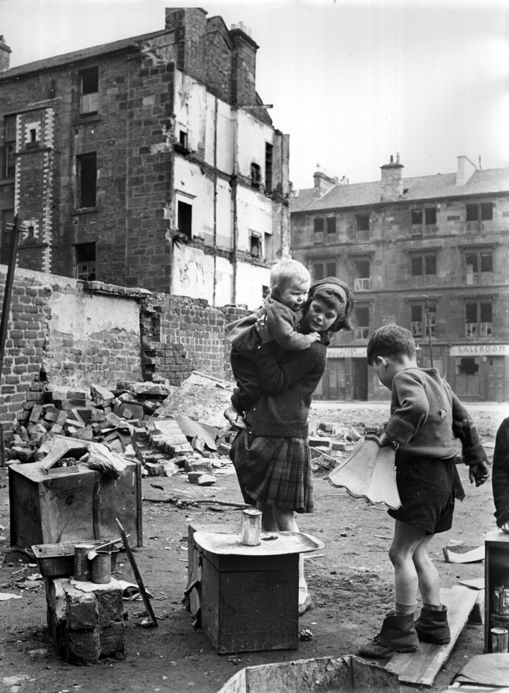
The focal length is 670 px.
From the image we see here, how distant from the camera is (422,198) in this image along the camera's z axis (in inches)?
1405

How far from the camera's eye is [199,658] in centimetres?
326

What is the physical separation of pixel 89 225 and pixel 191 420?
41.3ft

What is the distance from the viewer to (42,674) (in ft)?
10.1

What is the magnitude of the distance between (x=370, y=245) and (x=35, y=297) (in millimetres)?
27361

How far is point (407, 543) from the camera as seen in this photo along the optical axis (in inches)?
128

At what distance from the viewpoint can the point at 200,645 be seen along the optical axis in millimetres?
3436

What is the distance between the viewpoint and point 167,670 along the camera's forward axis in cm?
313

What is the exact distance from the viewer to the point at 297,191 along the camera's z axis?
41656mm

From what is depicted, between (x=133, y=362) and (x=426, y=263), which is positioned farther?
(x=426, y=263)

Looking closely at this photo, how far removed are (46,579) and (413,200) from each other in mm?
34917

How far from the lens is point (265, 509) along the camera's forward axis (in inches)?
152

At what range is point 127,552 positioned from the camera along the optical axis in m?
3.60

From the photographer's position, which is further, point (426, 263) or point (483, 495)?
point (426, 263)

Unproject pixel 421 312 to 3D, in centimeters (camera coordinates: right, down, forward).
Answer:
(880, -179, 3503)

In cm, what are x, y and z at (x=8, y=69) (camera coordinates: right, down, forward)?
(-910, -1027, 2464)

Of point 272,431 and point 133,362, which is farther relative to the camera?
point 133,362

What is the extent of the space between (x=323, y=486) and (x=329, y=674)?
6.67 m

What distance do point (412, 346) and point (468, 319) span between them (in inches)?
1267

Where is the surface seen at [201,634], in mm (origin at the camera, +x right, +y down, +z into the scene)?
(-289, 1556, 3594)

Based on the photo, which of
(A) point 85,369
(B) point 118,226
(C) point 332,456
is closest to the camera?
(C) point 332,456

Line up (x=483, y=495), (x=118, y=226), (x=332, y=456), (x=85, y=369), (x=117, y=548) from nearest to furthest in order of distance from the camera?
(x=117, y=548) → (x=483, y=495) → (x=332, y=456) → (x=85, y=369) → (x=118, y=226)

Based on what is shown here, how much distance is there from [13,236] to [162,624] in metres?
7.34
